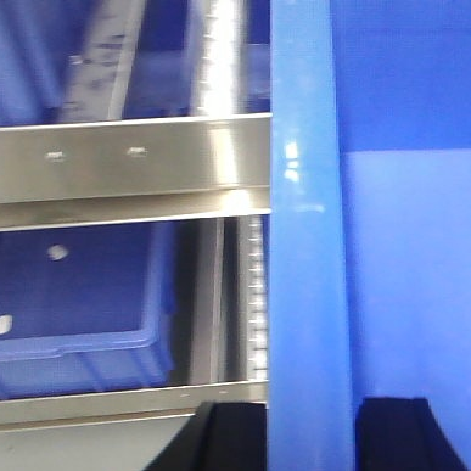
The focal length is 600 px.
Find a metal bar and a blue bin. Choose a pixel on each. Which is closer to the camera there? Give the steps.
Metal bar: at (95, 96), depth ~ 43.6 cm
Blue bin: at (50, 310), depth ~ 91.8 cm
Comparison: 43.6 < 91.8
Answer: metal bar
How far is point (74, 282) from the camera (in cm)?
94.2
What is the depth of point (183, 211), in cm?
49.3
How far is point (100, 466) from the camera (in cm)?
104.5
